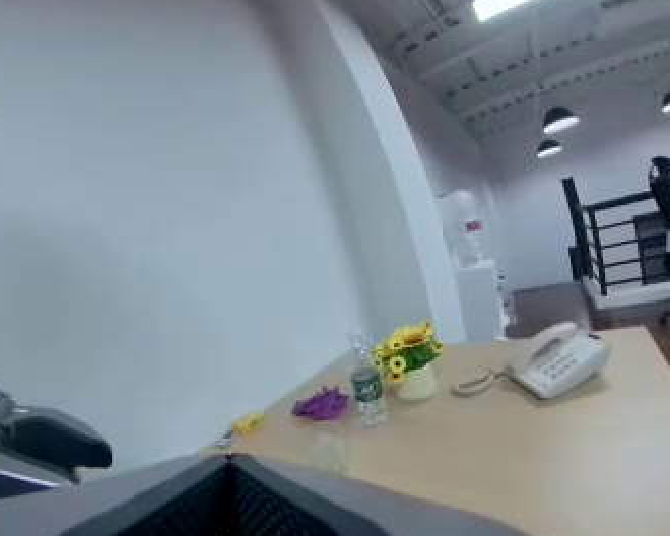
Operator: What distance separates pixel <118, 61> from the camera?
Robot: 724 mm.
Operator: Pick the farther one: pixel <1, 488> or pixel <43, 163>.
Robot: That's pixel <43, 163>.
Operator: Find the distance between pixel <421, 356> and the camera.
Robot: Roughly 750 mm from the viewpoint.
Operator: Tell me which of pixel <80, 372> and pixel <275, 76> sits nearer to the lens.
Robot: The closer one is pixel <80, 372>.
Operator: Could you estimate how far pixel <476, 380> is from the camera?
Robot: 756 mm from the camera.
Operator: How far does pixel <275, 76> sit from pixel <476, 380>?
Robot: Roughly 1436 mm in a straight line.
